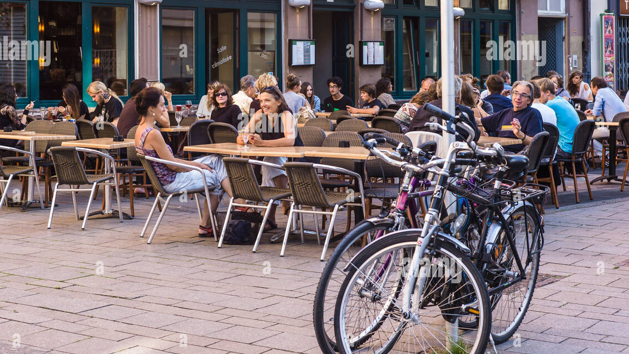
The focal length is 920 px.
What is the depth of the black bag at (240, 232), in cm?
821.1
